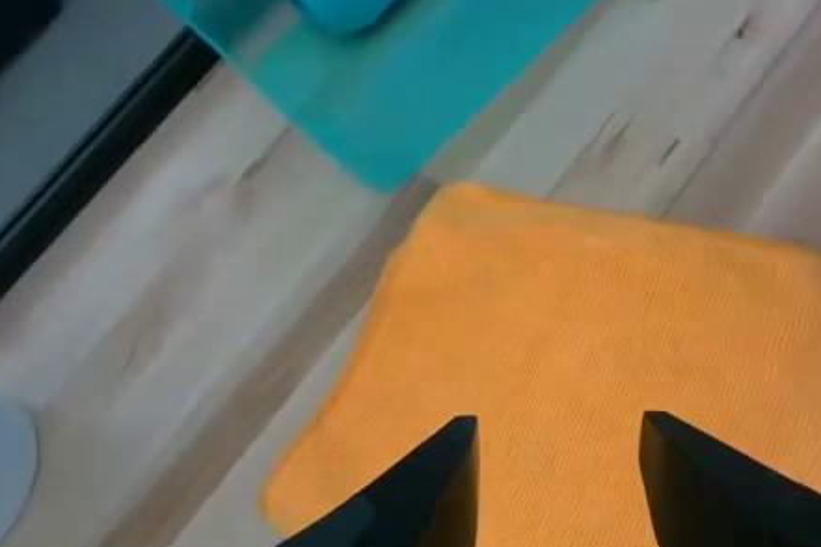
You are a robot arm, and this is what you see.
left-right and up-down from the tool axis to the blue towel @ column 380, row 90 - 84 mm to the left, 71 mm up.
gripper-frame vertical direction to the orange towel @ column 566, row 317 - Down.
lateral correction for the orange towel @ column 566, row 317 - Right.
